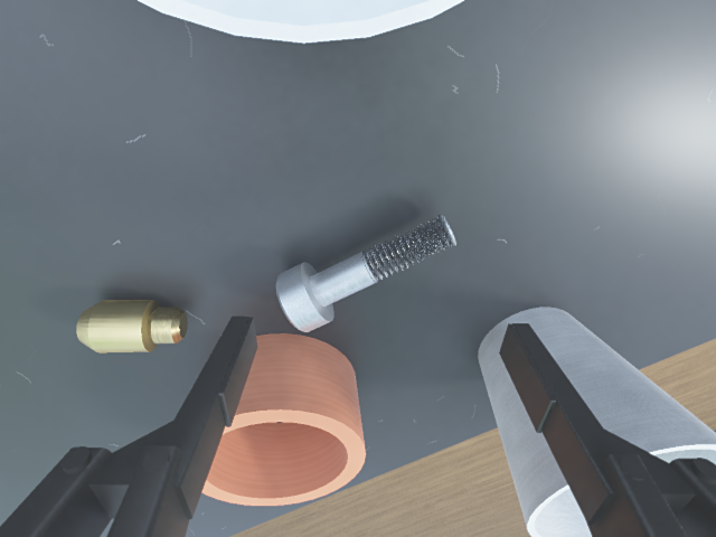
Does the camera see the cup located at <608, 398> from a shorter distance than the spot at pixel <394, 527>?
[a] Yes
[b] No
-> a
Distance of the spot at pixel <472, 308> from the lens?
[a] 486 millimetres
[b] 318 millimetres
[c] 208 millimetres
-> c
Depth to the plug located at <130, 326>, please.
[a] 161 millimetres
[b] 95 millimetres
-> a
Can you see whether the spot at pixel <53, 364> or the bolt located at <354, 274> is farther from the camera?
[a] the spot at pixel <53, 364>
[b] the bolt located at <354, 274>
-> a
From the camera, how far is the spot at pixel <392, 502>?
[a] 1021 millimetres
[b] 1899 millimetres
-> b
what is distance of the spot at pixel <116, 67> to the camera
[a] 123 millimetres
[b] 65 millimetres
[c] 233 millimetres
-> a
What depth does the camera see the spot at pixel <358, 235> at?
[a] 1601 millimetres
[b] 761 millimetres
[c] 361 millimetres
[d] 172 millimetres
-> d
Checking: how far is the spot at pixel <452, 10> from my camera right now?
[a] 125 millimetres
[b] 71 millimetres
[c] 41 millimetres
-> a
